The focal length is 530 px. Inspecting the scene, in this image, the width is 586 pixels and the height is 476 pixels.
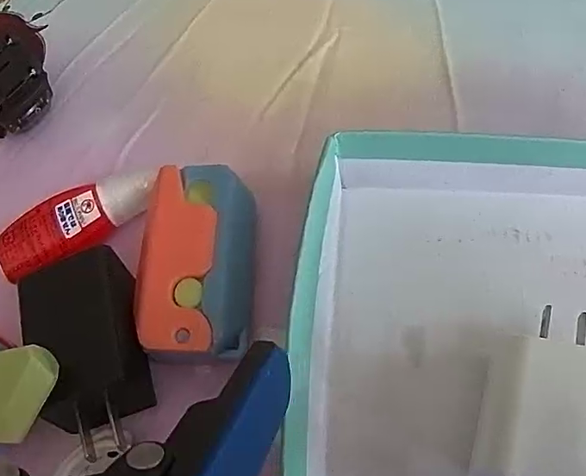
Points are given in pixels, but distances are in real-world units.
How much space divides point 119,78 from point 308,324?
0.161 metres

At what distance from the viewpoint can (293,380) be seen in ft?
0.462

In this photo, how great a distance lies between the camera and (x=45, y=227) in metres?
0.191

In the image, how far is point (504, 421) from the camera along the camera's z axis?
12.6 cm

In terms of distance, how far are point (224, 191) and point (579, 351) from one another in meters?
0.127

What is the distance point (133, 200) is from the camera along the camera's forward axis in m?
0.199

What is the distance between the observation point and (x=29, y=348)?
5.62 inches

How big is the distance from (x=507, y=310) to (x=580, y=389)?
44 mm

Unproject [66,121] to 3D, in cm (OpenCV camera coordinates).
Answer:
(-11.2, -5.2, 23.5)

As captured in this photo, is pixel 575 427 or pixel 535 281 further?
pixel 535 281

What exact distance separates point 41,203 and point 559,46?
0.802ft

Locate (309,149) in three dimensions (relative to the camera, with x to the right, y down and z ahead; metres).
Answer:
(0.006, -0.035, 0.209)

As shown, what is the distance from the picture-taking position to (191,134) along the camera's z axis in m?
0.220

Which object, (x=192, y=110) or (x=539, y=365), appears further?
(x=192, y=110)

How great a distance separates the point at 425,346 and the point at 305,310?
42 millimetres

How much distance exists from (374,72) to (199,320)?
5.13 inches

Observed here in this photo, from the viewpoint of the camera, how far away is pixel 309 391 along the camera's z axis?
0.146 m

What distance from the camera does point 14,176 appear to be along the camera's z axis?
226 mm

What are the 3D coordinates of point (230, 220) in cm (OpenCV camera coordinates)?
(-2.2, -0.6, 18.2)

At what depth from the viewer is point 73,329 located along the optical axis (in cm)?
16.2

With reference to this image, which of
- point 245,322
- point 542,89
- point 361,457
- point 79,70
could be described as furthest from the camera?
point 79,70

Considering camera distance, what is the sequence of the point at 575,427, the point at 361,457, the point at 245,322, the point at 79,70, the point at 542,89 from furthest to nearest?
the point at 79,70 → the point at 542,89 → the point at 245,322 → the point at 361,457 → the point at 575,427

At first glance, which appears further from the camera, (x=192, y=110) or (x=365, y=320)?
(x=192, y=110)
